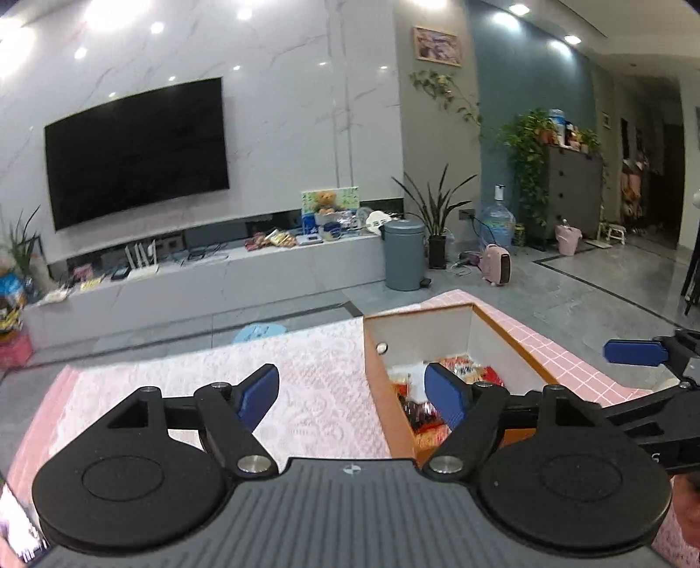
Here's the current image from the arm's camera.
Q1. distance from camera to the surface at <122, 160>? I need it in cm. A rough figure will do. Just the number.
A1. 140

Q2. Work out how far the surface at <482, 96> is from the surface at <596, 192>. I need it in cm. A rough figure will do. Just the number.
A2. 162

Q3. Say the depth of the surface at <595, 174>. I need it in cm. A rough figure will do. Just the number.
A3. 248

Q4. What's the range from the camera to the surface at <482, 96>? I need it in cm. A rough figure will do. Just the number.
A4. 215

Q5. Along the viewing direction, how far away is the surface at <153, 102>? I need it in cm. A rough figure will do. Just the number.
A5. 135

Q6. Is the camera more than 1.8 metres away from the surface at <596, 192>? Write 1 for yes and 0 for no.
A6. 1

